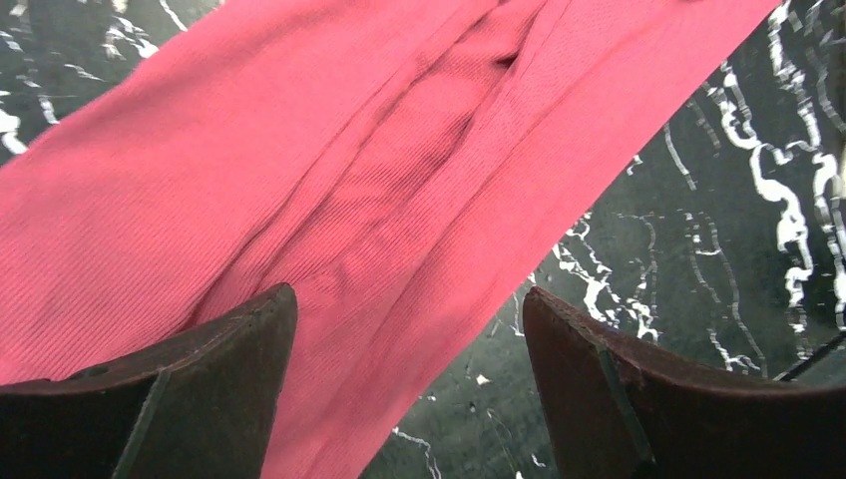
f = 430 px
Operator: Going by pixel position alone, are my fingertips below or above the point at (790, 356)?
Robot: above
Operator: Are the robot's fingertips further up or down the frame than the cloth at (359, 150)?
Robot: down
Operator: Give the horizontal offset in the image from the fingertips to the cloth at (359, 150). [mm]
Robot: left 21 millimetres
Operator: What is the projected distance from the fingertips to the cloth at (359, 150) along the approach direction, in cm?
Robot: about 6 centimetres
